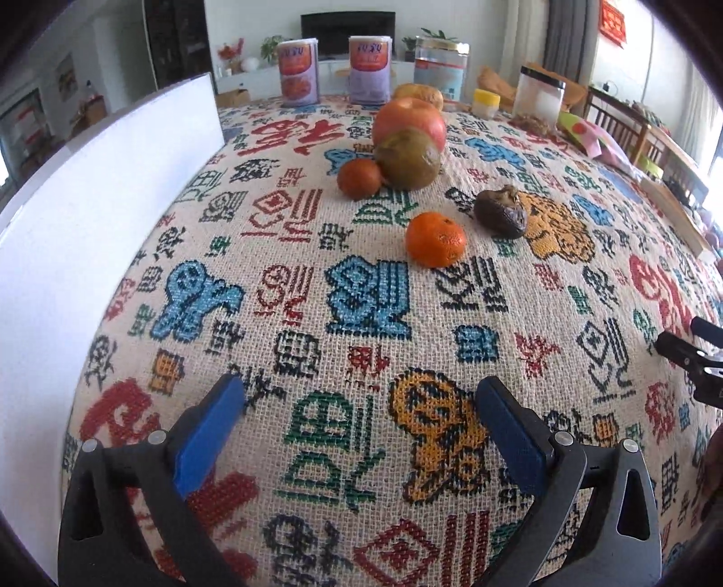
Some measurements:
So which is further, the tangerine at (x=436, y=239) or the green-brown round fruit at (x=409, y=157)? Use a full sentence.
In this photo, of the tangerine at (x=436, y=239) and the green-brown round fruit at (x=409, y=157), the more distant one is the green-brown round fruit.
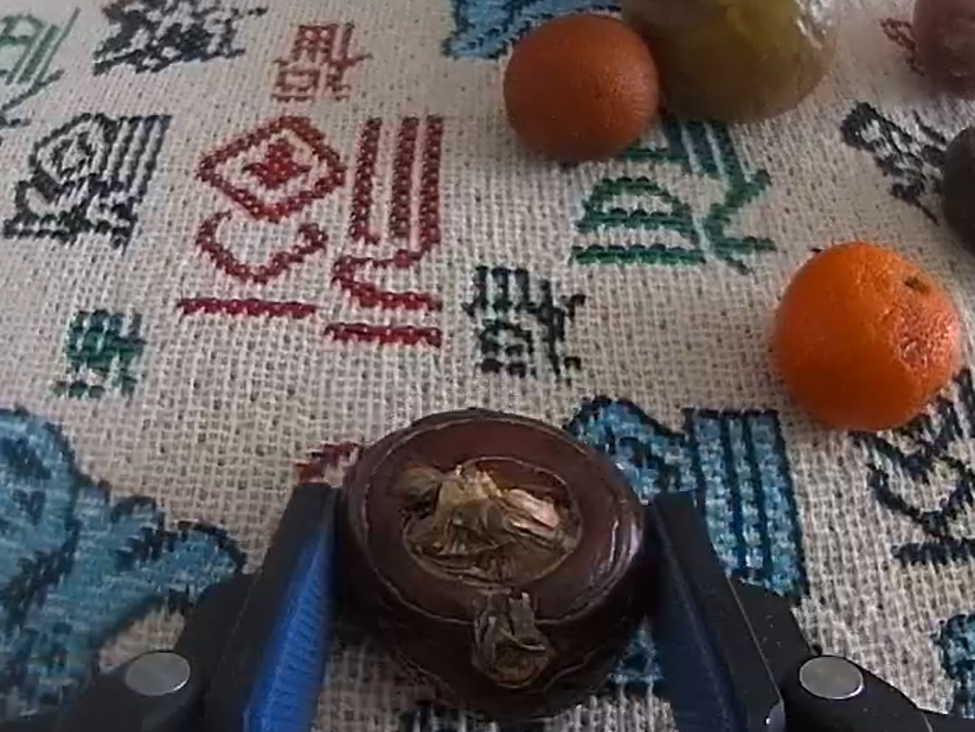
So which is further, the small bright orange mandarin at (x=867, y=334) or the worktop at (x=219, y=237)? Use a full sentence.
In this photo, of the small bright orange mandarin at (x=867, y=334) and the worktop at (x=219, y=237), the more distant one is the worktop.
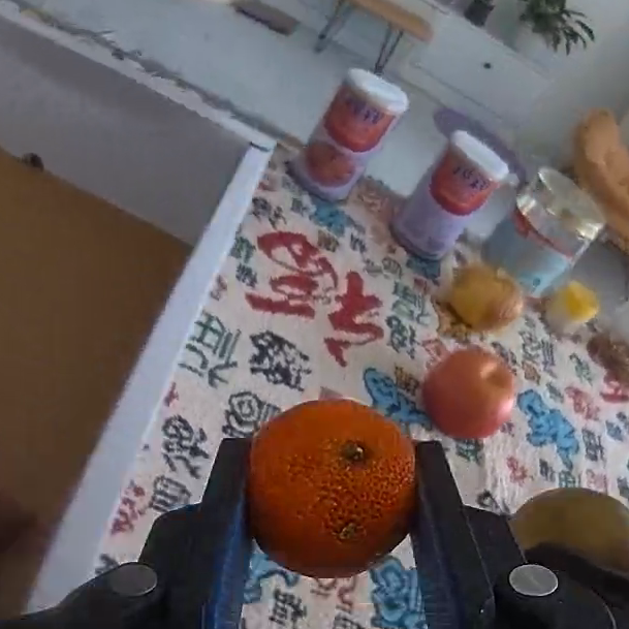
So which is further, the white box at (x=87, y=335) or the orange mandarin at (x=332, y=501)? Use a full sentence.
In this photo, of the white box at (x=87, y=335) and the orange mandarin at (x=332, y=501), the more distant one is the white box.
